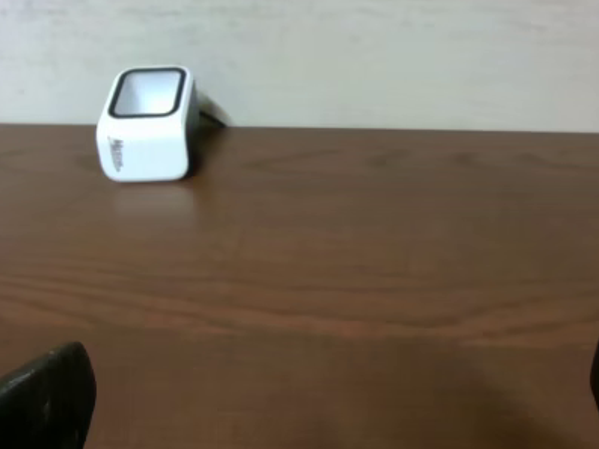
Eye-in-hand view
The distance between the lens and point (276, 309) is 34.5 cm.
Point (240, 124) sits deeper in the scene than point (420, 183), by 13.8 cm.
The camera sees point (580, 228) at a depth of 40.2 cm.
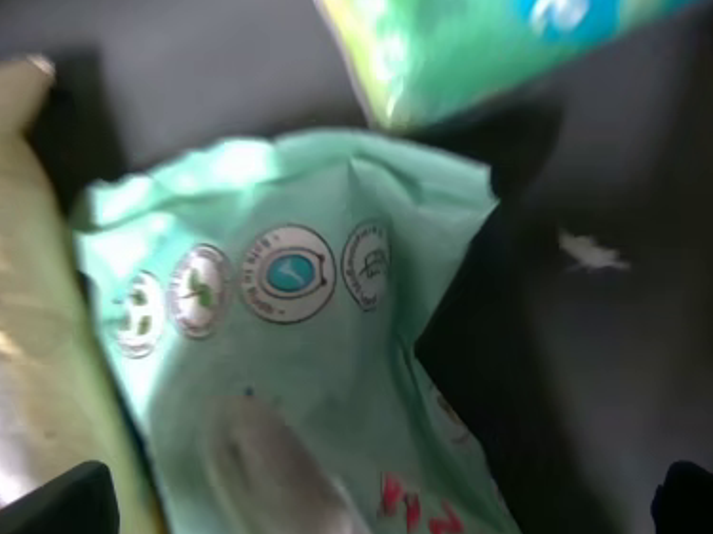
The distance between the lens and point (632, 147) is 11.4 cm.
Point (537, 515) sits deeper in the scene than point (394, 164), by 3.2 cm.
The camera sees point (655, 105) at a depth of 11.2 cm.
